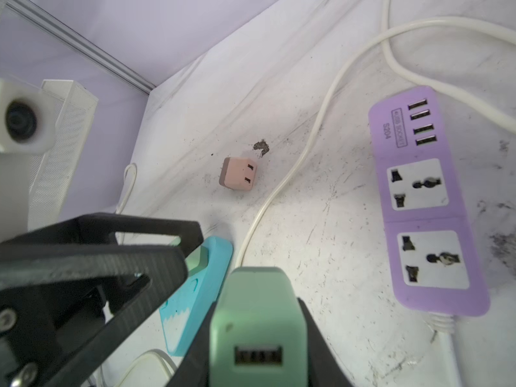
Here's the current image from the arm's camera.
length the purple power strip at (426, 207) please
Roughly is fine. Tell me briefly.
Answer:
I make the purple power strip at (426, 207) about 157 millimeters.
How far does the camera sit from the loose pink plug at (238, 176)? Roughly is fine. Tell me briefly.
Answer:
The loose pink plug at (238, 176) sits about 299 millimeters away.
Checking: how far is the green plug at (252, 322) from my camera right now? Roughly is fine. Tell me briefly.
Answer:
I'd estimate 59 millimeters.
